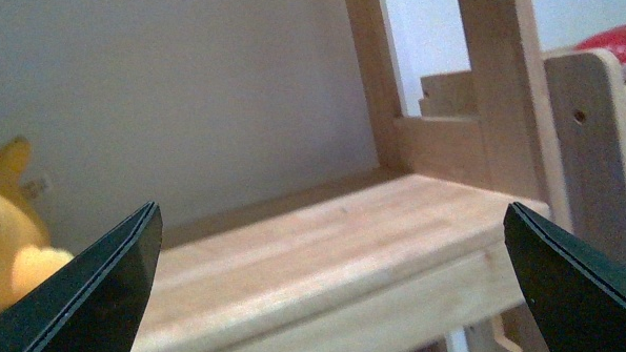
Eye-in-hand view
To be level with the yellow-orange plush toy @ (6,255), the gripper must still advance 4.6 inches.
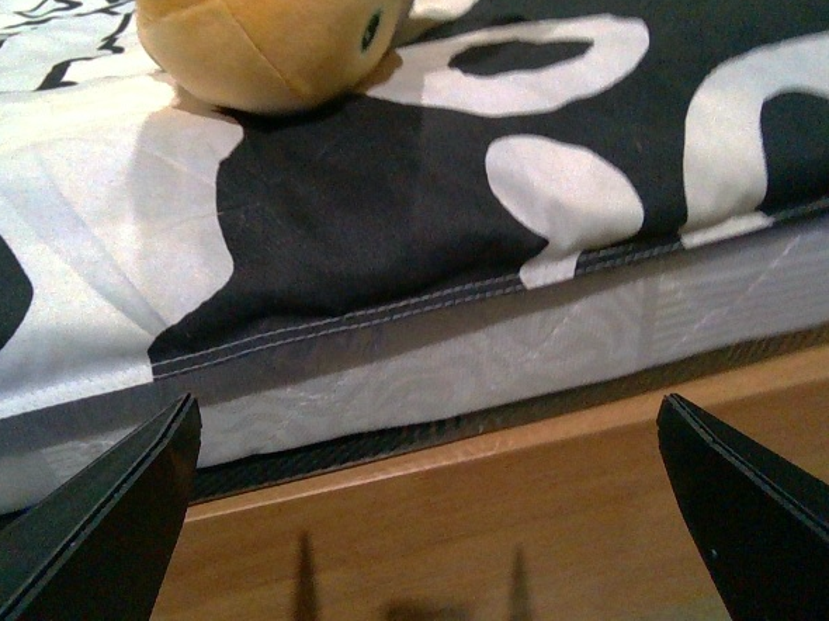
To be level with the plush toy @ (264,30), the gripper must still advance 4.4 inches.
